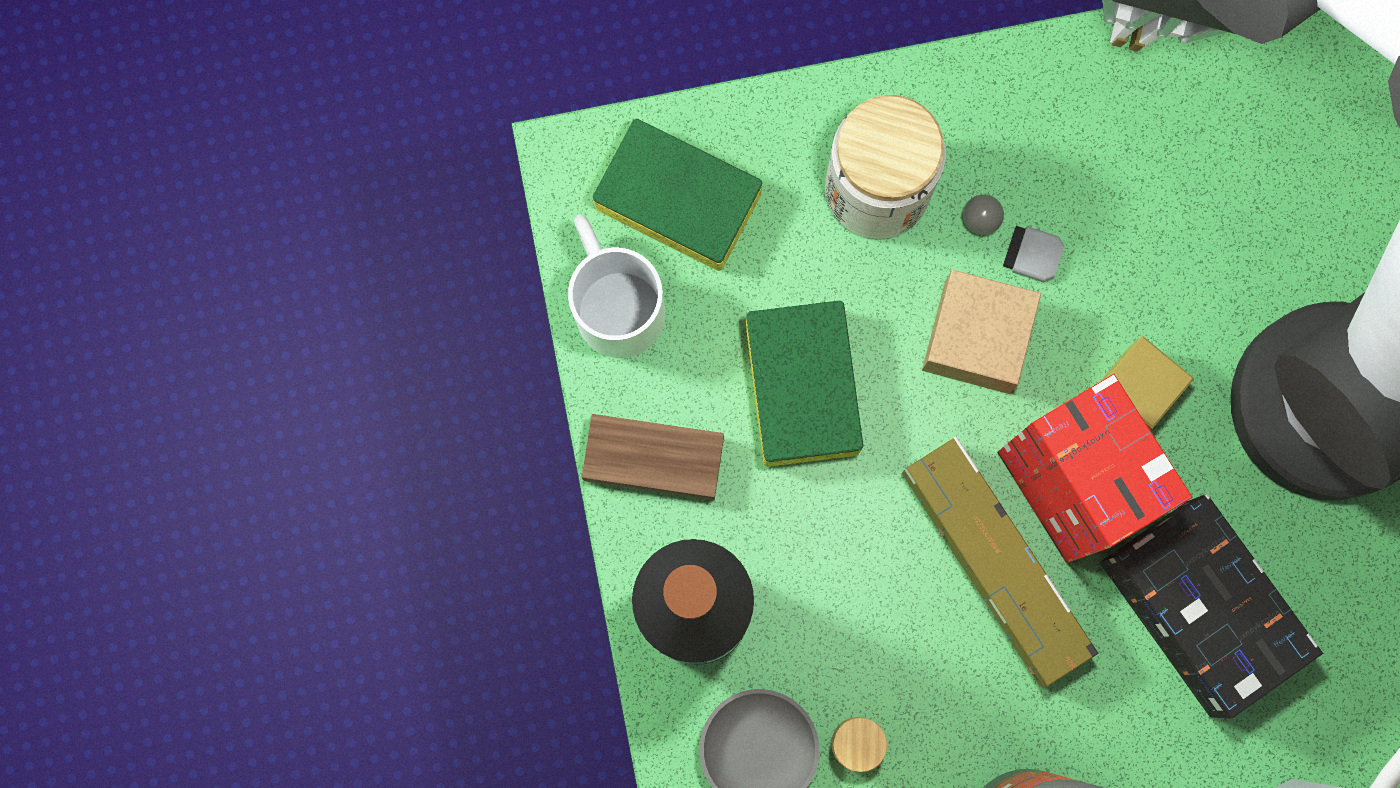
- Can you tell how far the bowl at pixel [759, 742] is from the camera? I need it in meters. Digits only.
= 1.38
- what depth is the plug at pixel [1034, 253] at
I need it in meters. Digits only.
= 1.42
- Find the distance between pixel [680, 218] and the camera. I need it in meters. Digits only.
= 1.40
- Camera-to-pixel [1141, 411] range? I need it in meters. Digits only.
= 1.37
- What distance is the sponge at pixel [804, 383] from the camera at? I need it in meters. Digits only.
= 1.38
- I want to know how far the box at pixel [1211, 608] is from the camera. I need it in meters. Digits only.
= 1.33
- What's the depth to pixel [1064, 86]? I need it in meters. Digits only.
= 1.45
